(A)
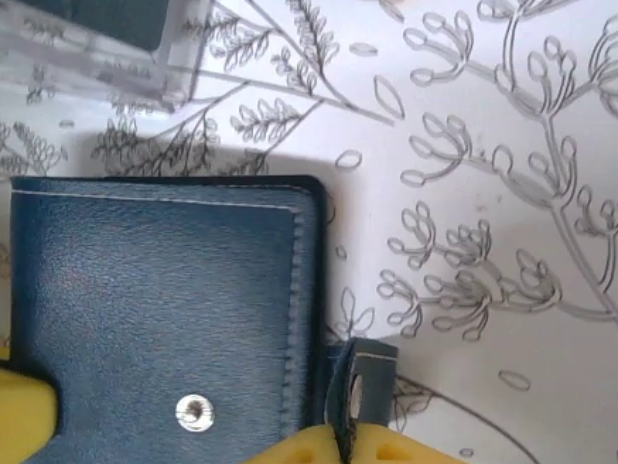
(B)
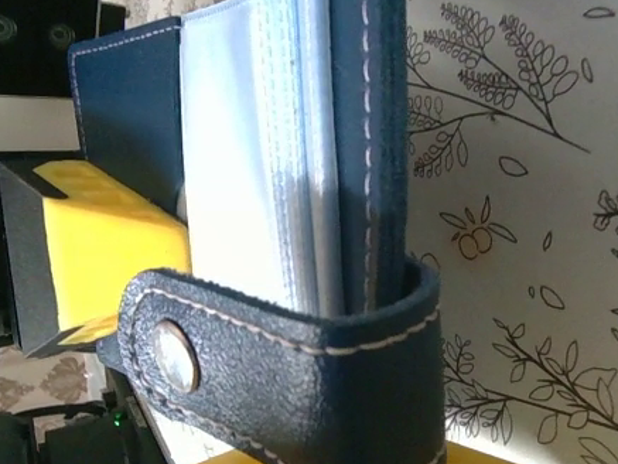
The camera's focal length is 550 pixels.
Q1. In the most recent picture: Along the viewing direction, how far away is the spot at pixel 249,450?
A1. Looking through the camera, the spot at pixel 249,450 is about 6.5cm away.

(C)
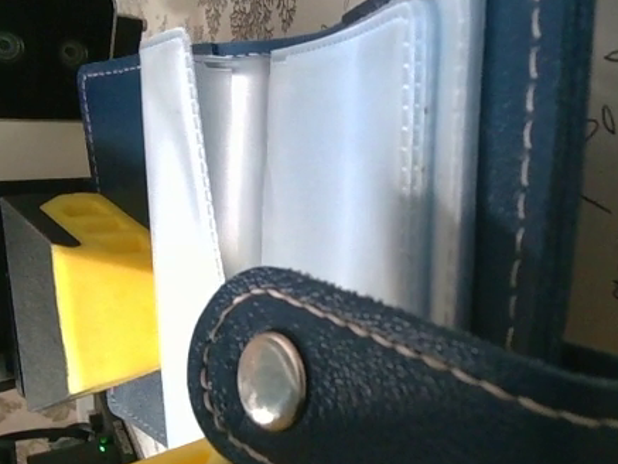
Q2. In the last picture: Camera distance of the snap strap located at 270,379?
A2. By my estimate, the snap strap located at 270,379 is 5.6cm from the camera.

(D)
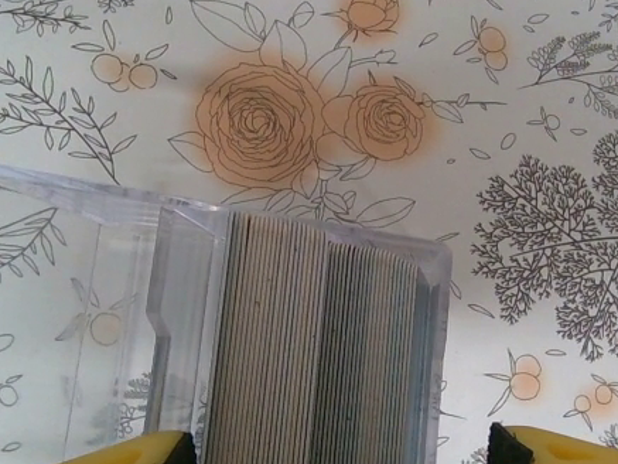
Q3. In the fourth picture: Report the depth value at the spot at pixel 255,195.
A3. Seen from the camera, the spot at pixel 255,195 lies at a depth of 17.2cm.

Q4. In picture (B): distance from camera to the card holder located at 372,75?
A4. The estimated depth of the card holder located at 372,75 from the camera is 6.5cm.

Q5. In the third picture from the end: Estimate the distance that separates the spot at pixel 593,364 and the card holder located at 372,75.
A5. The estimated distance from the card holder located at 372,75 to the spot at pixel 593,364 is 5.8cm.

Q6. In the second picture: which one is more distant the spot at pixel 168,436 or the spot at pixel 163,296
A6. Between the spot at pixel 168,436 and the spot at pixel 163,296, the one lying at greater depth is the spot at pixel 168,436.

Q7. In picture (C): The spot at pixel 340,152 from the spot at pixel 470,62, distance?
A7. The spot at pixel 340,152 and the spot at pixel 470,62 are 2.2cm apart.

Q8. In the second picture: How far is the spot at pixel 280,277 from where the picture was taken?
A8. The spot at pixel 280,277 has a depth from the camera of 9.0cm.

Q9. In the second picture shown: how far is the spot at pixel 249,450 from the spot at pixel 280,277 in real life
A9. The distance from the spot at pixel 280,277 to the spot at pixel 249,450 is 3.1cm.

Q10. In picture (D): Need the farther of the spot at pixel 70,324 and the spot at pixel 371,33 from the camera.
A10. Checking the spot at pixel 70,324 against the spot at pixel 371,33, the farther from the camera turns out to be the spot at pixel 371,33.

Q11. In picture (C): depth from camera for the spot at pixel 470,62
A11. From where the picture was taken, the spot at pixel 470,62 is about 5.8cm away.

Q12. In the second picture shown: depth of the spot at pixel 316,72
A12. The camera is separated from the spot at pixel 316,72 by 7.1cm.

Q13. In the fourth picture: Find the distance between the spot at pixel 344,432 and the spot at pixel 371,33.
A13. The direct distance between the spot at pixel 344,432 and the spot at pixel 371,33 works out to 13.8cm.

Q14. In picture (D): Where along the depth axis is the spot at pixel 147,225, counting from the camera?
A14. The camera is separated from the spot at pixel 147,225 by 16.5cm.

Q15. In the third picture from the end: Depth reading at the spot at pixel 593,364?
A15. From the lens, the spot at pixel 593,364 is about 8.5cm away.

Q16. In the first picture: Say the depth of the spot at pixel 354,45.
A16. Along the camera's viewing axis, the spot at pixel 354,45 is 13.1cm out.

